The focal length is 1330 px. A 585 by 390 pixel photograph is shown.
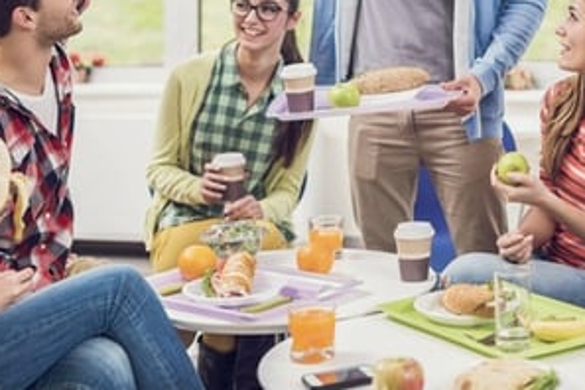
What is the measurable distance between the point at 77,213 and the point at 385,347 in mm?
3586

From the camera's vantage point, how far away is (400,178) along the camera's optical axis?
3484 millimetres

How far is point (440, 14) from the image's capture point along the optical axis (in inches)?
134

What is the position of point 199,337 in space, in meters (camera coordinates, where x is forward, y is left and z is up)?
(3.28, 0.23, -0.35)

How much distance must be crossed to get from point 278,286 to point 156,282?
26 cm

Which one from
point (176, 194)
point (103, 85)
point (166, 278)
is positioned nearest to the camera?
point (166, 278)

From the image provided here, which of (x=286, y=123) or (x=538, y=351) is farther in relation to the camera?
(x=286, y=123)

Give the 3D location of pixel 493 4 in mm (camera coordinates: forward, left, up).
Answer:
(3403, -516, 488)

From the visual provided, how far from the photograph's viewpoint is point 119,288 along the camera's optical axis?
88.3 inches

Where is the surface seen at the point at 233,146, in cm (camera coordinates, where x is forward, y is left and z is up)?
(331, 15, 12)

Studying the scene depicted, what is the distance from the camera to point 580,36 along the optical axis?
281 centimetres

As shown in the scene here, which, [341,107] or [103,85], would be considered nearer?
[341,107]

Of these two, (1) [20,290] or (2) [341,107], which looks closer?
(1) [20,290]

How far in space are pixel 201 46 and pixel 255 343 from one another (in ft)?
8.96

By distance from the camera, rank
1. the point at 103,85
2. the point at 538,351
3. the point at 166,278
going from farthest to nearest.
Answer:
the point at 103,85
the point at 166,278
the point at 538,351

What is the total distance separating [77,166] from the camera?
222 inches

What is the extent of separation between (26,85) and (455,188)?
1181mm

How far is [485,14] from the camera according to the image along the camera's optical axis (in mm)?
3397

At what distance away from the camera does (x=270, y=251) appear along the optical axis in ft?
9.98

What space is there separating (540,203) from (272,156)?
86 cm

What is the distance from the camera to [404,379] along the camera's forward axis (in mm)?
1925

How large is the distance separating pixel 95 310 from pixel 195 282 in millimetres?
410

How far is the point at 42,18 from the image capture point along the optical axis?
277 cm
